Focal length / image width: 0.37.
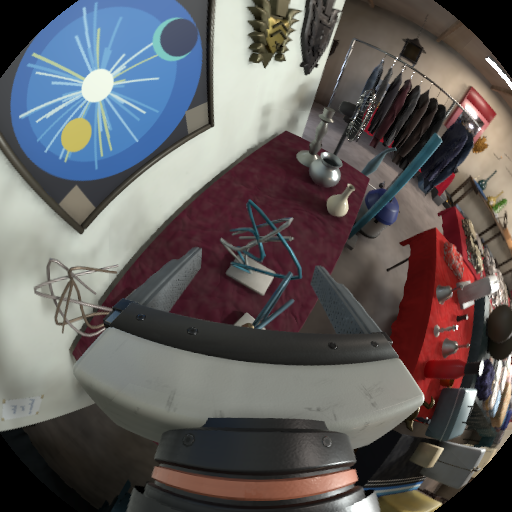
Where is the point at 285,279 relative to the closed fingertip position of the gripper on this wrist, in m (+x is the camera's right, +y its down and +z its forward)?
(0.044, 0.025, 0.082)

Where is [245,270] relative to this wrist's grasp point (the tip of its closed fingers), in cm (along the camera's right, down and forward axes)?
(-3.6, 3.4, 38.8)

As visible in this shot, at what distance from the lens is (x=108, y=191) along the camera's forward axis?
37.4 centimetres

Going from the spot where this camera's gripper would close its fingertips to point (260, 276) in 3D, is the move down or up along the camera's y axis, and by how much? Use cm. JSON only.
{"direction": "down", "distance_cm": 5.6}

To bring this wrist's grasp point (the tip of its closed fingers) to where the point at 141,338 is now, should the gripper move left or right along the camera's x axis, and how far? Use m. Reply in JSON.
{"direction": "left", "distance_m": 0.045}

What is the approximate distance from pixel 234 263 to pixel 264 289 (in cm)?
15.0

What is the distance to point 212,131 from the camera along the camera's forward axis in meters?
0.596

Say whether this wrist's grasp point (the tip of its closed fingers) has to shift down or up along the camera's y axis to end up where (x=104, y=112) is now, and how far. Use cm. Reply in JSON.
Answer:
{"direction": "up", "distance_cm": 32.2}

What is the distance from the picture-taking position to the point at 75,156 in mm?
229

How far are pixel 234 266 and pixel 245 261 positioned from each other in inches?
1.57

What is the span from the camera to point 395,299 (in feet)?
4.687

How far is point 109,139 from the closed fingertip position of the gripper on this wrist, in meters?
0.454

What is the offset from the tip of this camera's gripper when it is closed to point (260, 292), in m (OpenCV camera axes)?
(0.012, 0.106, 0.392)

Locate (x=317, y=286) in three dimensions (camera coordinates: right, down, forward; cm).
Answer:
(6.5, 3.2, 19.0)

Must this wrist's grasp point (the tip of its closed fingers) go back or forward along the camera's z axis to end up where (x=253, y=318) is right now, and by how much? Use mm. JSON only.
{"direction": "forward", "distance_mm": 360}

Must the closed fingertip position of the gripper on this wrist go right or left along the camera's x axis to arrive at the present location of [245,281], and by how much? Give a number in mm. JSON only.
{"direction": "left", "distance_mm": 37}

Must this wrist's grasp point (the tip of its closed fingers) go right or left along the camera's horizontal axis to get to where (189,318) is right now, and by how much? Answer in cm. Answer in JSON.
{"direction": "left", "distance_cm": 3.1}

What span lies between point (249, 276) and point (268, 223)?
0.295 m

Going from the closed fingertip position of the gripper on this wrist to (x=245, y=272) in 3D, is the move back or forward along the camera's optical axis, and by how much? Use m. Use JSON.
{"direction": "forward", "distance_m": 0.413}

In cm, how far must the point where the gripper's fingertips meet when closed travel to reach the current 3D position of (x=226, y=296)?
42.3
